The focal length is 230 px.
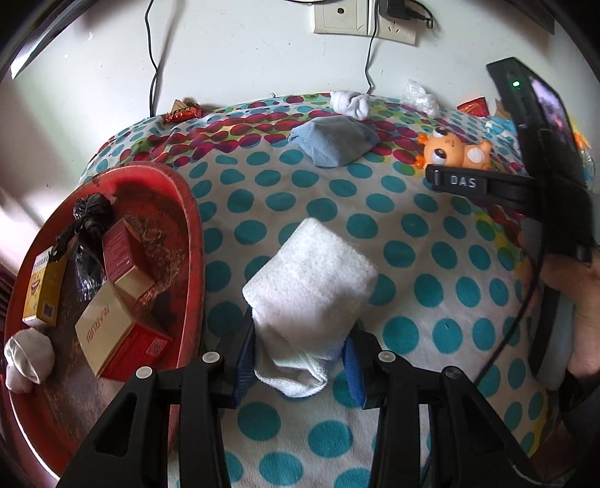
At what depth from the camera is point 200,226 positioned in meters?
0.13

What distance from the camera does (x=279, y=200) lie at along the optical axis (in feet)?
0.62

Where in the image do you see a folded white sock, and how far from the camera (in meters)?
(311, 277), 0.089 meters

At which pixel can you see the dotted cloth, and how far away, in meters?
(412, 262), 0.152 meters

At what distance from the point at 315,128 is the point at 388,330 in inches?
6.53

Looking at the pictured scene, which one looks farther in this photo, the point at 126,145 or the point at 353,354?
the point at 126,145

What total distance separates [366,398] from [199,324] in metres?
0.08

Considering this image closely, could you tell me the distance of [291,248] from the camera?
94 millimetres

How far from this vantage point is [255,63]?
0.27 meters

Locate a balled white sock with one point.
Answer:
(26, 356)

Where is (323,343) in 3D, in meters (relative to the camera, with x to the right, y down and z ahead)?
(0.010, 0.036, 0.088)

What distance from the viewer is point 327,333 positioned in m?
0.09

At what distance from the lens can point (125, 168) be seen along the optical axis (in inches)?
7.19

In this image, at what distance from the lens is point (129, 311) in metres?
0.10

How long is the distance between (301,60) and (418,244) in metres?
0.33

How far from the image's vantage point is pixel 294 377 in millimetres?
90

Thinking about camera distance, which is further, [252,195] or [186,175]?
[186,175]

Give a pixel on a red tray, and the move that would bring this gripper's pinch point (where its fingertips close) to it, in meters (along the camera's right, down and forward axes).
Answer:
[191,225], offset (-0.065, -0.053, -0.002)

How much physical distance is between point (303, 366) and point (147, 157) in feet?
1.08

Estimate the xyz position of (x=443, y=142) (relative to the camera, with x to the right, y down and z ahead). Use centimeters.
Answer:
(14.0, -10.9, 17.3)

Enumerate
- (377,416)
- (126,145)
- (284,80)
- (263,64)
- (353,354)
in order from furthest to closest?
(284,80)
(263,64)
(126,145)
(377,416)
(353,354)
